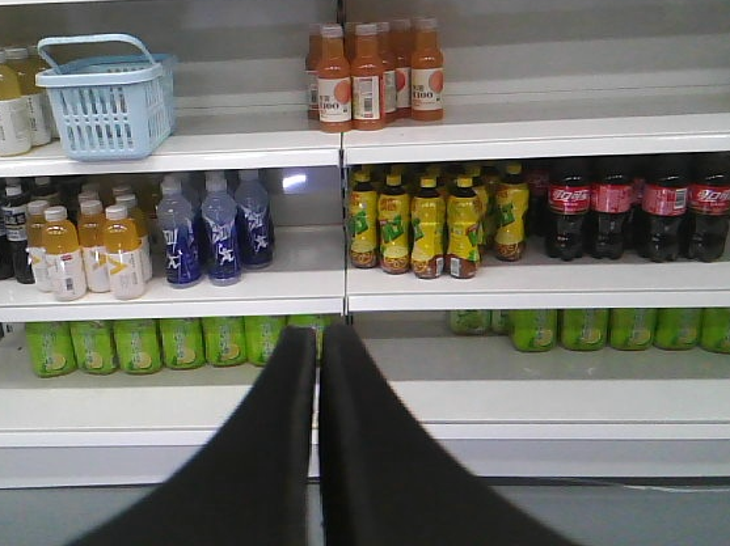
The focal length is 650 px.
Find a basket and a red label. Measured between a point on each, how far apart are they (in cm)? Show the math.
Basket: pixel (112, 101), depth ~ 98.7 cm
Red label: pixel (665, 202), depth ~ 127.2 cm
Offset across the image ~ 99.9 cm
Depth offset = 127.2 - 98.7 = 28.5 cm
Distance = sqrt(offset across the image**2 + depth offset**2) = sqrt(99.9**2 + 28.5**2) = 103.9 cm
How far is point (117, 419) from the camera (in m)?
1.264
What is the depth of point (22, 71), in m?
1.210
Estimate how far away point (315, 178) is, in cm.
138.7
